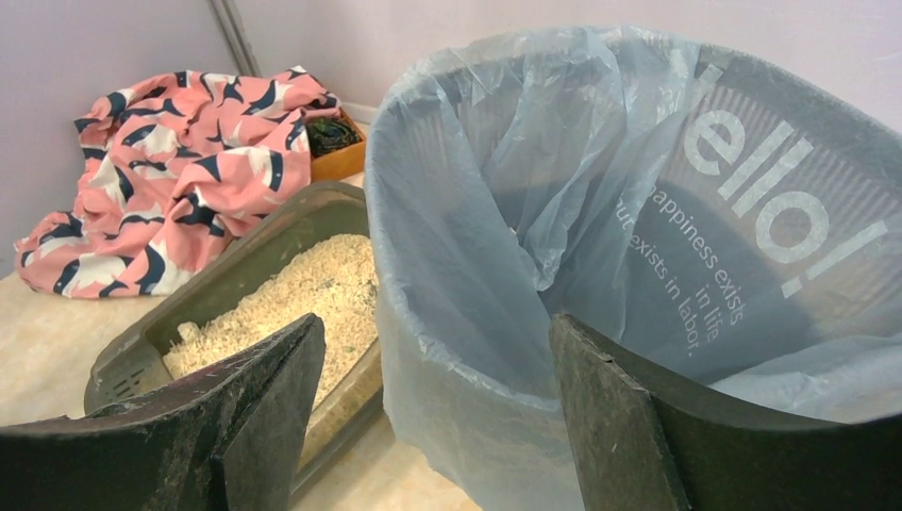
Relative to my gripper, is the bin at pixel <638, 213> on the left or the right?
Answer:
Right.
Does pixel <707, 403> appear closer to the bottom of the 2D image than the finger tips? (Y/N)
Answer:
Y.
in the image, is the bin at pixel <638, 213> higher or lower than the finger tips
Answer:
Higher.
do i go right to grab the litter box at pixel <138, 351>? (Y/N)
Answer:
N.
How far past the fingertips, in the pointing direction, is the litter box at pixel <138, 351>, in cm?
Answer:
13.8 cm.
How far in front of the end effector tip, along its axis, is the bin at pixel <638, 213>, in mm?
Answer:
156 mm.
